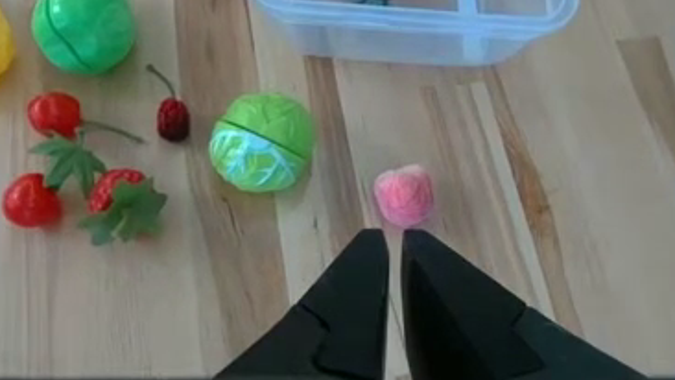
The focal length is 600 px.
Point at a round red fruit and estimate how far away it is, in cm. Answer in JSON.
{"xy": [32, 205], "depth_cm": 28.4}
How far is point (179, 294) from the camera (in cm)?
28.9
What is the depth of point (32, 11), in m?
0.340
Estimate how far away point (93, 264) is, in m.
0.289
